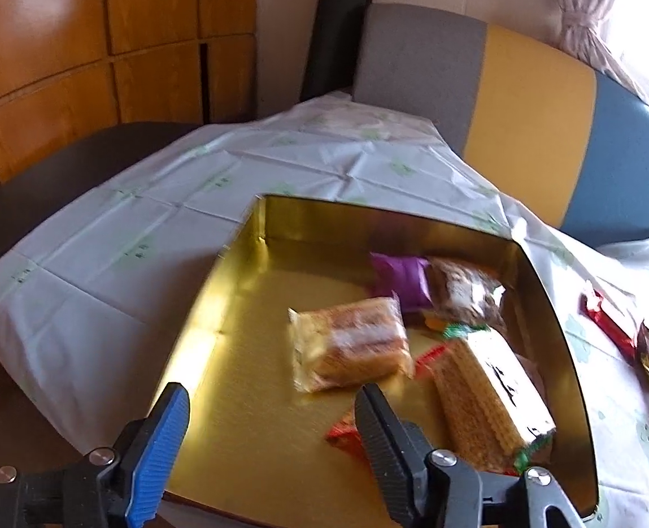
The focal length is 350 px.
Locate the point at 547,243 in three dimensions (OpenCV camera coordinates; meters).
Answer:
(0.326, -0.037, 0.431)

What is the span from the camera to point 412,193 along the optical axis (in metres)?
0.475

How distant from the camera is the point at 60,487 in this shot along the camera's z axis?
51 mm

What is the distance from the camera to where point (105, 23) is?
1.883 ft

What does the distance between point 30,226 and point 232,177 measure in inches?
11.74

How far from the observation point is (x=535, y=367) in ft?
0.802

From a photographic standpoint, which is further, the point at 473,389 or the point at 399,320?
the point at 399,320

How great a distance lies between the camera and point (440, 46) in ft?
2.797

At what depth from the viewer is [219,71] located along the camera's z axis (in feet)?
3.567

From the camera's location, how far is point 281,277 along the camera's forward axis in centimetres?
31.3

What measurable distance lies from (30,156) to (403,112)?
39.10 inches

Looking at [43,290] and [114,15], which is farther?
[114,15]

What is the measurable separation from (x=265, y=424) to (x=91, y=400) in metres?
0.131

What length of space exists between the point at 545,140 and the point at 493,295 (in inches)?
33.60

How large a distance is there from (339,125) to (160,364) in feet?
2.025

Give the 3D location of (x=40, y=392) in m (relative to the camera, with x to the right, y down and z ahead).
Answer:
(-0.225, 0.100, 0.196)

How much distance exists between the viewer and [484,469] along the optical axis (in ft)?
0.552

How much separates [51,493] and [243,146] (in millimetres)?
558

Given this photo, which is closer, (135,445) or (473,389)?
(135,445)

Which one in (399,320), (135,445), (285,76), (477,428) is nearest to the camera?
(135,445)

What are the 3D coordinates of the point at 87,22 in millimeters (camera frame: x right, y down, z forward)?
(-510, -591, 522)

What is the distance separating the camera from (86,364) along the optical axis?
21.6cm

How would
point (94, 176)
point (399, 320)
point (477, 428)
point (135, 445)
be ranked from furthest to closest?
point (94, 176) > point (399, 320) > point (477, 428) > point (135, 445)
